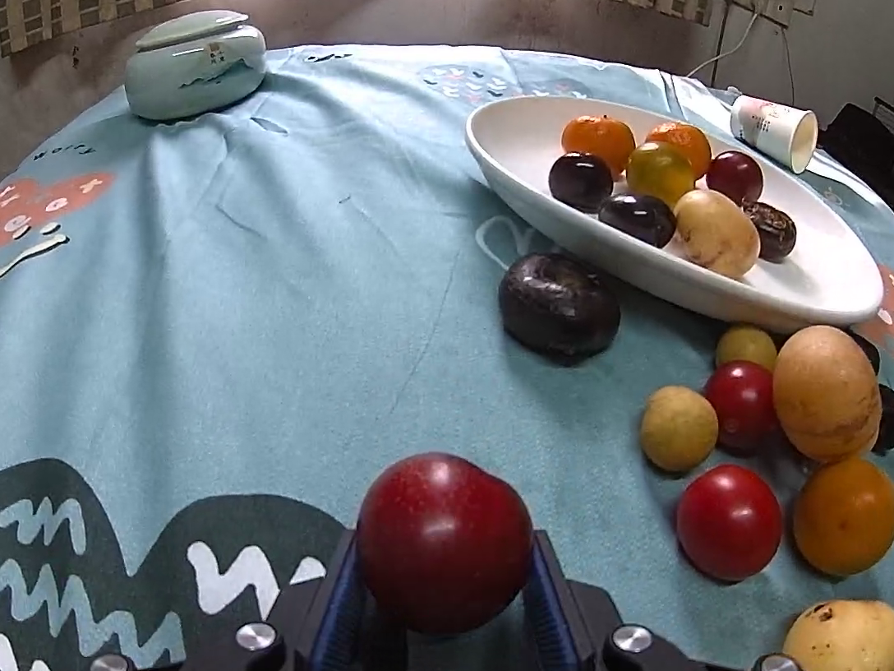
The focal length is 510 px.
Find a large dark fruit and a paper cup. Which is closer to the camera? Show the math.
Large dark fruit: at (554, 301), depth ≈ 16.5 cm
Paper cup: at (777, 131), depth ≈ 35.9 cm
Depths: 16.5 < 35.9
Closer to the camera: large dark fruit
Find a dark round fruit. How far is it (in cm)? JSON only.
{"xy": [640, 215], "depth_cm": 19.3}
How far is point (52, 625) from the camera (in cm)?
9.7
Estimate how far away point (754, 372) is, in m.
0.149
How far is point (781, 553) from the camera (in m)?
0.130
